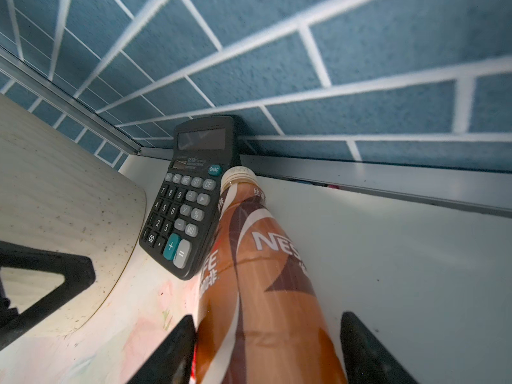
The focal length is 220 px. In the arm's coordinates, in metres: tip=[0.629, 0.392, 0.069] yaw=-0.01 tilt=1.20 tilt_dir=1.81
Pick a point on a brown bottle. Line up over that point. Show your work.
Brown bottle: pixel (264, 341)
Where the gripper would land: (262, 324)
Offset right in the picture ≈ 0.011 m
Offset up in the picture ≈ -0.009 m
Picture right, in the arm's axes = (cos(yaw), sin(yaw)) = (cos(-0.01), sin(-0.01)) = (1.000, -0.010)
Picture up, in the arm's axes = (-sin(yaw), cos(yaw)) = (0.010, 1.000)
Move = offset right × picture right + offset up × picture up = 0.011 × (1.000, -0.010) + (-0.009) × (0.010, 1.000) = (0.011, -0.009) m
Goal = tip + move = (0.629, 0.392) + (0.011, -0.009) = (0.640, 0.383) m
Distance to move = √(0.011² + (-0.009)²) = 0.014 m
Lined up already (within 0.02 m)? 0.014 < 0.02, so yes
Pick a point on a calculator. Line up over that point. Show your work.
Calculator: pixel (179, 227)
Where the gripper would land: (262, 324)
Offset right in the picture ≈ -0.108 m
Offset up in the picture ≈ 0.093 m
Picture right, in the arm's axes = (cos(yaw), sin(yaw)) = (cos(-0.01), sin(-0.01)) = (1.000, -0.010)
Picture up, in the arm's axes = (-sin(yaw), cos(yaw)) = (0.010, 1.000)
Move = offset right × picture right + offset up × picture up = -0.108 × (1.000, -0.010) + 0.093 × (0.010, 1.000) = (-0.107, 0.094) m
Goal = tip + move = (0.629, 0.392) + (-0.107, 0.094) = (0.522, 0.486) m
Distance to move = √((-0.107)² + 0.094²) = 0.142 m
Lined up already (within 0.02 m)? 0.142 ≥ 0.02, so no
